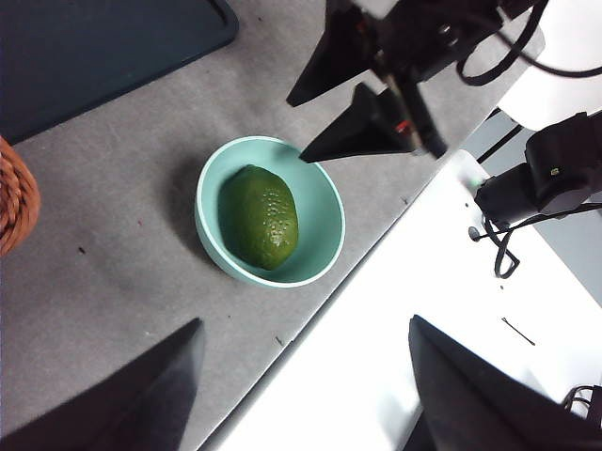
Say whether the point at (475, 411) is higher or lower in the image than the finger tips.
lower
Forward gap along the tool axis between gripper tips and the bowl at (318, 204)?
240 mm
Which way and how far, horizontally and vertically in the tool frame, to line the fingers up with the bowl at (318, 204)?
8 mm to the right and 38 mm down
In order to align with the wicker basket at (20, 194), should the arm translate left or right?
left
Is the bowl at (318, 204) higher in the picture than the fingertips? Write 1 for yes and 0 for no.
1
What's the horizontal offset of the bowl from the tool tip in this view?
8 mm to the right
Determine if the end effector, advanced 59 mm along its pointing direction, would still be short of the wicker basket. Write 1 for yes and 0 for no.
1
